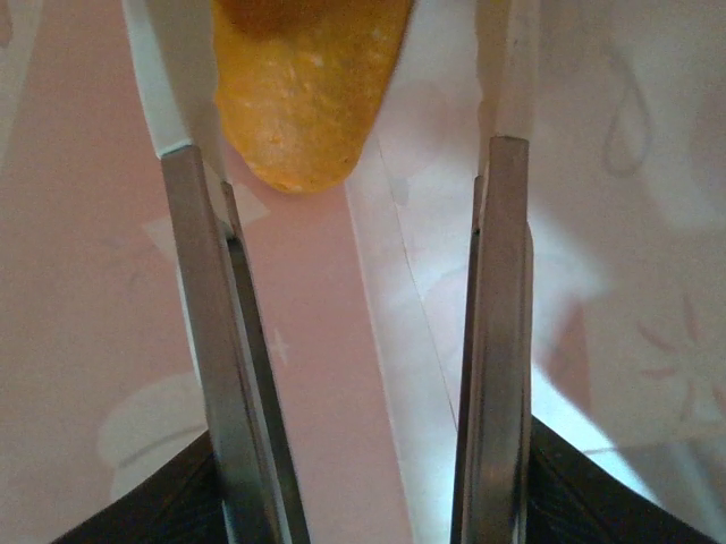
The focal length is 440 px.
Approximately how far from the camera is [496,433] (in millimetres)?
70

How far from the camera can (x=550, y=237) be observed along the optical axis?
0.563ft

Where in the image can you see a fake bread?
[297,91]

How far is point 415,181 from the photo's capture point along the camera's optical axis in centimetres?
20.4

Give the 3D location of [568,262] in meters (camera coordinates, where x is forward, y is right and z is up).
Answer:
(0.170, 0.079, 0.005)

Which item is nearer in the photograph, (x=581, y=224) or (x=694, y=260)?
(x=694, y=260)

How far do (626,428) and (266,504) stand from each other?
15.8 cm

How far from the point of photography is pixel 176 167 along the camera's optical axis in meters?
0.083

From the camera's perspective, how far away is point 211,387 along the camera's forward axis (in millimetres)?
74

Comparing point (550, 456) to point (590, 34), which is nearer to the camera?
point (550, 456)

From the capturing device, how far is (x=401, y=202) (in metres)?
0.212

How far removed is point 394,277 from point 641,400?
0.391 feet

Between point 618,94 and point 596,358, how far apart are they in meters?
0.097

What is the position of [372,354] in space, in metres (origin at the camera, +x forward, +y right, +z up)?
(0.256, 0.005, -0.045)

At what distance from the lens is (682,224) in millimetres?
142

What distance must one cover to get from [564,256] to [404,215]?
0.076 meters

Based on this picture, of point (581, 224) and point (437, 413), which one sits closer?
point (581, 224)

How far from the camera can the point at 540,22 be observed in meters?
0.152
